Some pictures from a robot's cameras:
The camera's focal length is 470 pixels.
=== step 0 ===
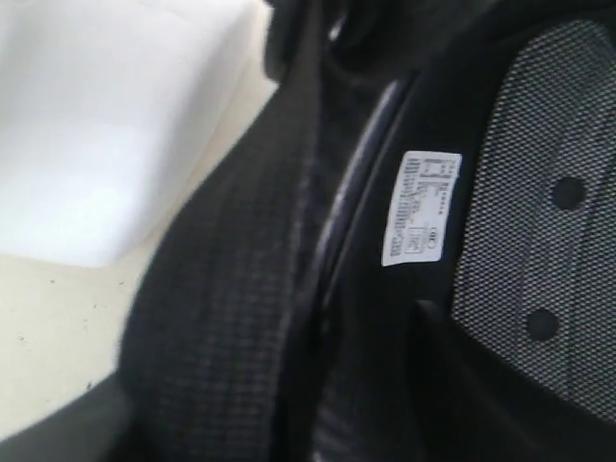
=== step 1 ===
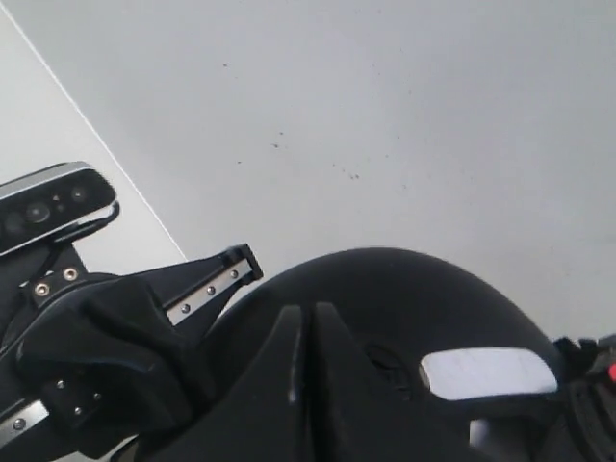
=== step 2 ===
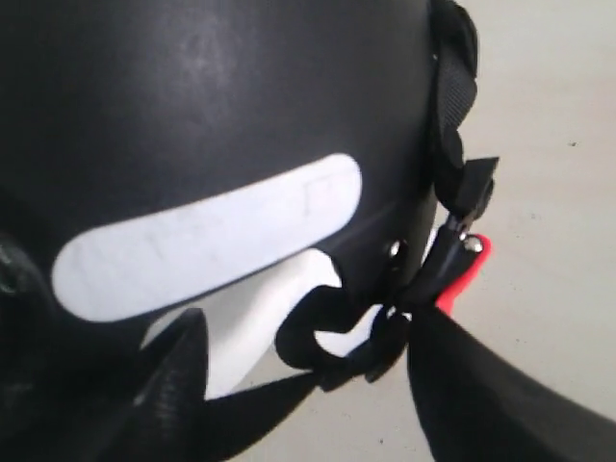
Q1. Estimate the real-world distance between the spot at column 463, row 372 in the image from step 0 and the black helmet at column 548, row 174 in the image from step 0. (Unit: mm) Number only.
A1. 115

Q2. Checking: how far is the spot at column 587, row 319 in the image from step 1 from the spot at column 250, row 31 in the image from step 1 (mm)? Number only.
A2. 558

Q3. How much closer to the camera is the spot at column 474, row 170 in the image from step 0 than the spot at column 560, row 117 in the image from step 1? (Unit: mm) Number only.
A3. 313

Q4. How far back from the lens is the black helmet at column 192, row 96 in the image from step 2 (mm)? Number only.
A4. 82

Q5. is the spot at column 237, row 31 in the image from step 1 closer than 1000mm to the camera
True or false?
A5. true

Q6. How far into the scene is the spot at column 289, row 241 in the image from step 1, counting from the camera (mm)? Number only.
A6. 796

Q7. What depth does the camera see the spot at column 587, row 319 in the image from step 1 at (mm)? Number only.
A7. 595

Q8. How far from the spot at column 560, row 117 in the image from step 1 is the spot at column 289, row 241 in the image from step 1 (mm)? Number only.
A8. 447

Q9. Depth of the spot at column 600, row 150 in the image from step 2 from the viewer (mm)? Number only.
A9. 368

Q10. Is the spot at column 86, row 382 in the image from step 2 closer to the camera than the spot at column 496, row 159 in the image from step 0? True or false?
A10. true

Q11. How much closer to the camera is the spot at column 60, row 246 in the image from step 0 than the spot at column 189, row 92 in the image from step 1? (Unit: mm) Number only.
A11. 557

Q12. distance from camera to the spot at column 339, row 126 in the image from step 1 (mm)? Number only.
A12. 626

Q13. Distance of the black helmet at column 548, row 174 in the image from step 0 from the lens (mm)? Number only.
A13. 175

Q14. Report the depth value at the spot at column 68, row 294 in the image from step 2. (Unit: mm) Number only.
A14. 80

